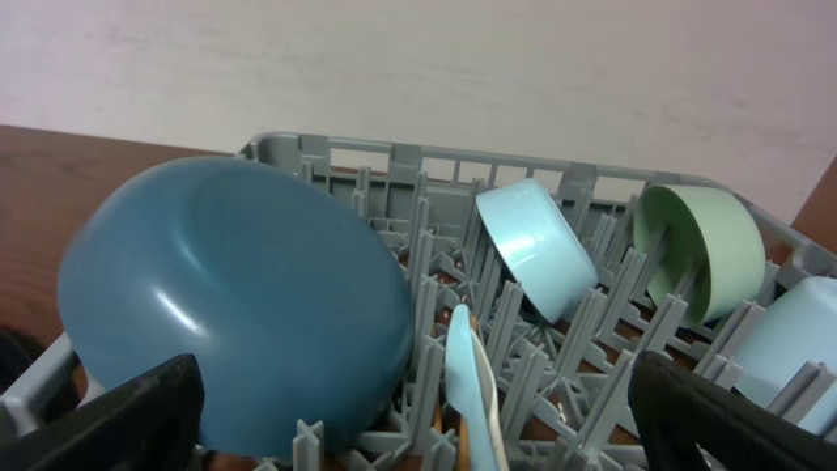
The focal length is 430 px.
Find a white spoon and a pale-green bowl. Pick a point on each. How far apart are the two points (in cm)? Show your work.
White spoon: pixel (489, 390), depth ≈ 24.7 cm
Pale-green bowl: pixel (700, 249), depth ≈ 30.7 cm
Gap across the image ≈ 18.3 cm
Depth gap = 30.7 - 24.7 = 6.0 cm
Total distance = sqrt(gap across the image^2 + depth gap^2) = sqrt(18.3^2 + 6.0^2) = 19.3 cm
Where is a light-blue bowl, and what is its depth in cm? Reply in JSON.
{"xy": [535, 249], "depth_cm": 29.2}
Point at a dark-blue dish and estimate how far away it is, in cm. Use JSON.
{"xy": [236, 301], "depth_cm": 18.7}
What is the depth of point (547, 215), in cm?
30.1
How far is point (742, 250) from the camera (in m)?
0.293
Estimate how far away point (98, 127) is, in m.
0.606
